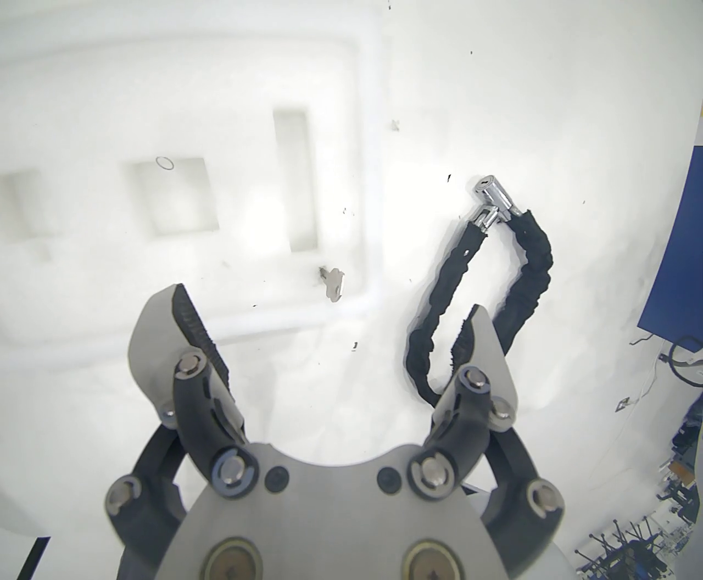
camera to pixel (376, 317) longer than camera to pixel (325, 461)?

No.

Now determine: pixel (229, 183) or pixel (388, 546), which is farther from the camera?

Pixel (229, 183).

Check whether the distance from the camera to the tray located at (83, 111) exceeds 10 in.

No.

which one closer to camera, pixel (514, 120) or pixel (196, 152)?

Pixel (196, 152).

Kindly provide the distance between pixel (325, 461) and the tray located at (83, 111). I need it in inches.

Roughly 15.6 in.

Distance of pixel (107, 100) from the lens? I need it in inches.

Roughly 5.1 in.

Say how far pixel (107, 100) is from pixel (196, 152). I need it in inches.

Roughly 2.0 in.

